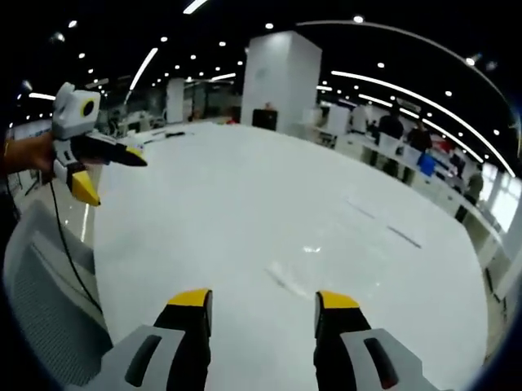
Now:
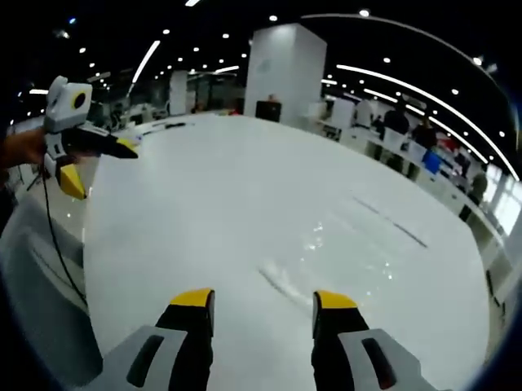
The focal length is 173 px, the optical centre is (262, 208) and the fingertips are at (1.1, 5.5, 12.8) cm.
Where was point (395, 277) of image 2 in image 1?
[392, 277]
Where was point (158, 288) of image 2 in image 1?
[168, 290]
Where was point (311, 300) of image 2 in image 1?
[313, 300]
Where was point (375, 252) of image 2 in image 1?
[372, 254]
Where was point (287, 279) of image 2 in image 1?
[291, 279]
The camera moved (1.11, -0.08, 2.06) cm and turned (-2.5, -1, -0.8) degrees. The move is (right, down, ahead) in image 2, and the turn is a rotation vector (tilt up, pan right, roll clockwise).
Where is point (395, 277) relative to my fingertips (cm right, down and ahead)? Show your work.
Match in image 1: (392, 277)
Lens distortion: too large to triangulate
Estimated depth ≈ 21.2 cm
Right of the camera ≈ 22.9 cm
Down from the camera ≈ 11.8 cm
Offset = (right, down, depth) − fingertips = (22.9, 11.8, 21.2) − (1.1, 5.5, 12.8) = (21.8, 6.3, 8.4) cm
Is that point where the fingertips would close? no
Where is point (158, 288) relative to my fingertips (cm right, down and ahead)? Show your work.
Match in image 1: (168, 290)
Lens distortion: too large to triangulate
Estimated depth ≈ 17.0 cm
Right of the camera ≈ -12.9 cm
Down from the camera ≈ 10.0 cm
Offset = (right, down, depth) − fingertips = (-12.9, 10.0, 17.0) − (1.1, 5.5, 12.8) = (-14.0, 4.5, 4.2) cm
Is that point where the fingertips would close? no
